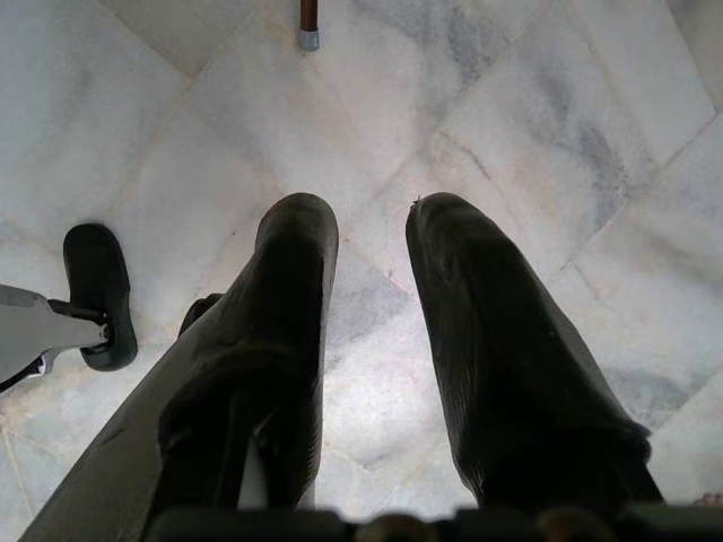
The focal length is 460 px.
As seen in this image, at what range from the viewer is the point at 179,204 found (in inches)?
23.60

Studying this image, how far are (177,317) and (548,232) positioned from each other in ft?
1.81

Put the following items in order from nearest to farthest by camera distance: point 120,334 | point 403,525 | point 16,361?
point 403,525, point 16,361, point 120,334

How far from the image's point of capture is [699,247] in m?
0.70

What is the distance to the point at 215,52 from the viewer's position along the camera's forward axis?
1.898 ft

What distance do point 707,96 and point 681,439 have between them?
0.56m

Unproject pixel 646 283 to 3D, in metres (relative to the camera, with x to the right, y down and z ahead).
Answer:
(0.455, 0.035, 0.705)

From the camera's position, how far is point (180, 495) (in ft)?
0.22

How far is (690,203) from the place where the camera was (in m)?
0.69

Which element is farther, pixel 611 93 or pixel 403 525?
pixel 611 93

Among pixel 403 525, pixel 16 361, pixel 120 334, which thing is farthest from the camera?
pixel 120 334

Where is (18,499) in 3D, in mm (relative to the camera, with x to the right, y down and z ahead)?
(-480, 335, 628)

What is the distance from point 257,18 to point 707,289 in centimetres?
79.8

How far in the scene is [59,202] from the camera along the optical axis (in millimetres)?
581

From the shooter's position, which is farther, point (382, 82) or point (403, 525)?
point (382, 82)

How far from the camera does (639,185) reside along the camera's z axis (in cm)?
67.8

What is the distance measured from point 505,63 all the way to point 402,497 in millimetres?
664

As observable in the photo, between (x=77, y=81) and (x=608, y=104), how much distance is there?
2.386 ft

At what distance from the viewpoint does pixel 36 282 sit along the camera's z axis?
0.59 metres

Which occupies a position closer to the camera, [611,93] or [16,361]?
[16,361]

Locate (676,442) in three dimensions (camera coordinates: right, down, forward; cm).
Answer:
(54.2, 30.9, 75.8)

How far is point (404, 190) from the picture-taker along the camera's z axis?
63.5 centimetres

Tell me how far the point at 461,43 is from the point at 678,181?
39.8cm
